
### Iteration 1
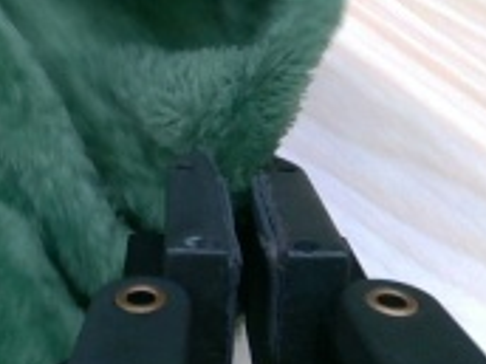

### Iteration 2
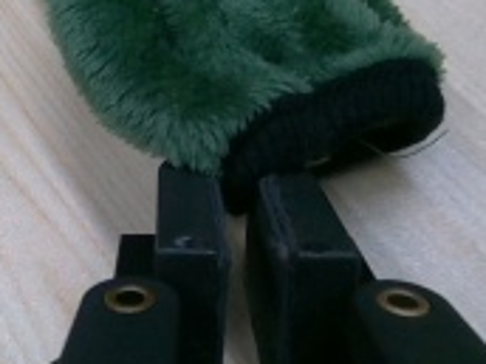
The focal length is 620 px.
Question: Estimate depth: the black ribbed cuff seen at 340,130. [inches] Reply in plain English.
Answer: Its depth is about 3.7in.

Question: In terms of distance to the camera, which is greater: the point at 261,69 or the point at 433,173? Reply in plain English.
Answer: The point at 433,173, by depth.

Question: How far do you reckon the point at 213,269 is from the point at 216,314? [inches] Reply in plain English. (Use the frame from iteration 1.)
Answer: Just about 0.2in.

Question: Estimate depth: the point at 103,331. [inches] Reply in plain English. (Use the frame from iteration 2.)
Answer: Roughly 2.5in from the viewpoint.

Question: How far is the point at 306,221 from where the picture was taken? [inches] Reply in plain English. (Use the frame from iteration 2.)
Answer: It's roughly 3.1in from the lens.

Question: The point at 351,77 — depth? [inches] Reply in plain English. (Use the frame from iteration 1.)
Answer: The point at 351,77 sits about 9.0in away.

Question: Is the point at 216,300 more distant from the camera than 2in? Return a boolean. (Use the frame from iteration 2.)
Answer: True

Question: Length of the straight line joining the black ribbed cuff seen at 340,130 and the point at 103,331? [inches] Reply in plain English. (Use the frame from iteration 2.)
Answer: Around 1.9in.

